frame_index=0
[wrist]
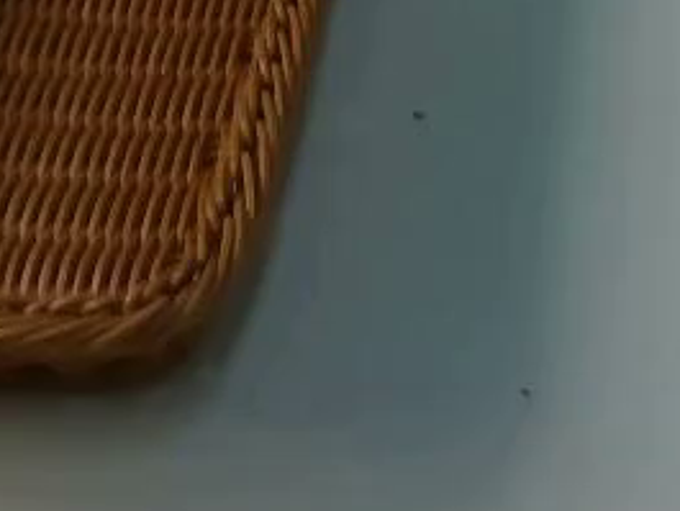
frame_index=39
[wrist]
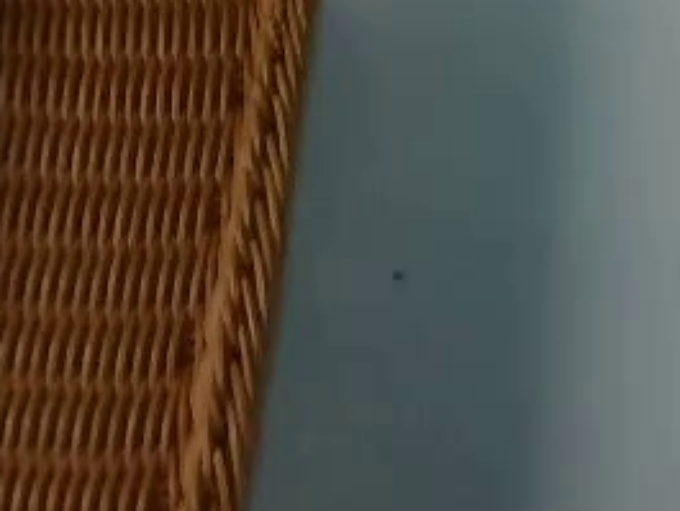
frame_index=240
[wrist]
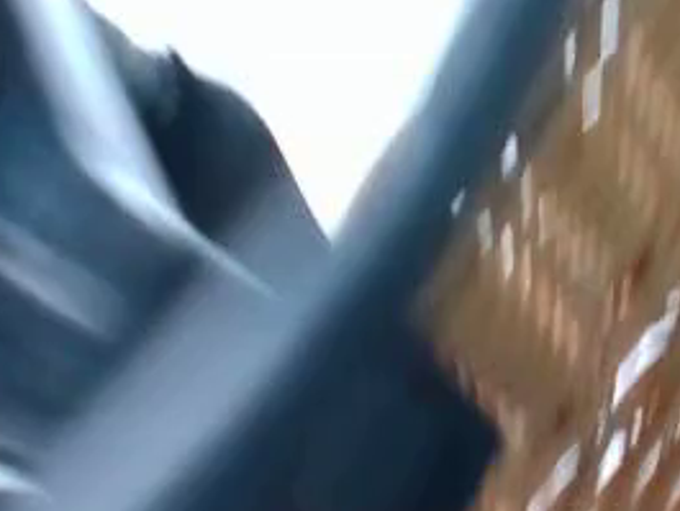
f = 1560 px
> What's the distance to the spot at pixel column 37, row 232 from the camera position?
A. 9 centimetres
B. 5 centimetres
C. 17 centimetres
C
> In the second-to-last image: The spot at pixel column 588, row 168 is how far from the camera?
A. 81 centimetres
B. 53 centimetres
B
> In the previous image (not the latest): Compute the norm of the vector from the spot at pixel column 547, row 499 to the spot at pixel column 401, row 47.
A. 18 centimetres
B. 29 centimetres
A
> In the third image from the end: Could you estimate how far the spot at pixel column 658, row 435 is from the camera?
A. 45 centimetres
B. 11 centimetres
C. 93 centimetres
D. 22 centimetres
A
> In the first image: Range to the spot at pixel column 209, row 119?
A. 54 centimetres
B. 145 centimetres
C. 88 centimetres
A
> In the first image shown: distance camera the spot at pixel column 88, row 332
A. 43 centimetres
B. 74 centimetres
A
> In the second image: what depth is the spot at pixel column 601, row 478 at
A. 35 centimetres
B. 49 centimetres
B
